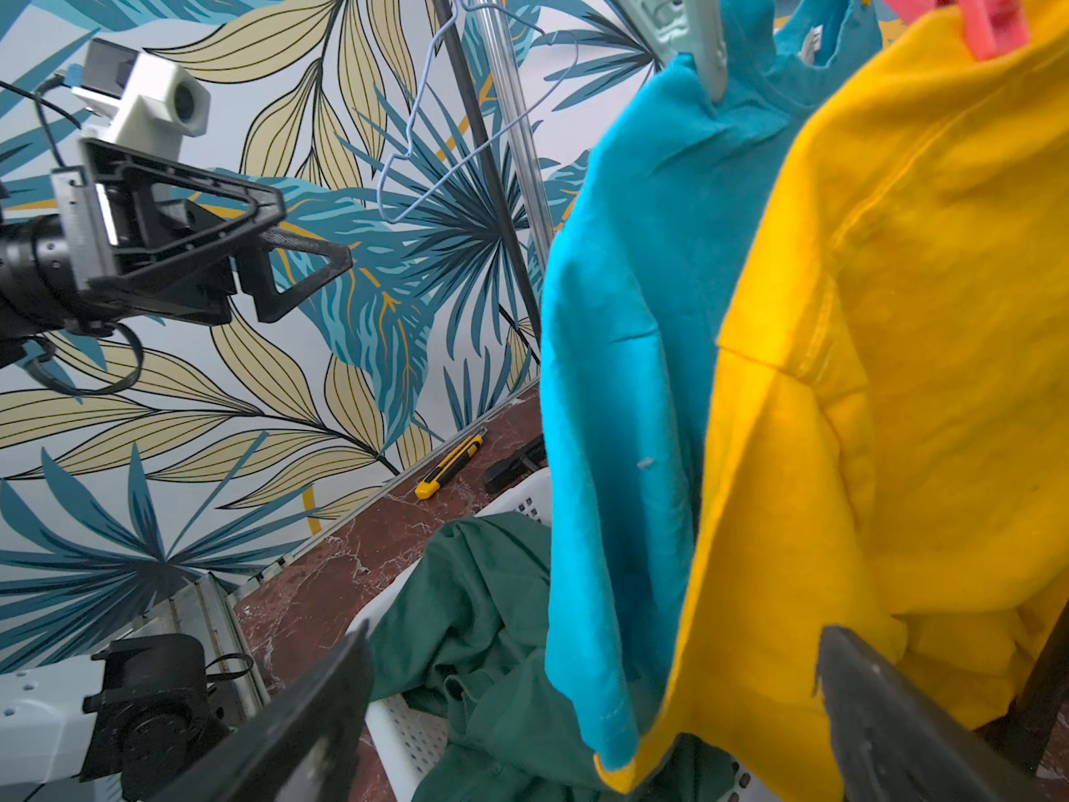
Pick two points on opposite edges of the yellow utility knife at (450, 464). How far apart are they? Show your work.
Actual size ~ 15.0 cm
Edges: (417, 497), (486, 431)
Size in pixels = sqrt((486 - 417)**2 + (497 - 431)**2) = 95 px
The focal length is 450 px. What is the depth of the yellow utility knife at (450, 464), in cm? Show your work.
Distance = focal length * actual size / size in pixels = 450 * 15.0 / 95 = 71.1 cm
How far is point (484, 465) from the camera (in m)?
0.728
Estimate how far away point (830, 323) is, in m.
0.108
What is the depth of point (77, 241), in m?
0.214
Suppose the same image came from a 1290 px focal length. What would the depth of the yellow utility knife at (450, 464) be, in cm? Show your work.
Distance = focal length * actual size / size in pixels = 1290 * 15.0 / 95 = 203.7 cm
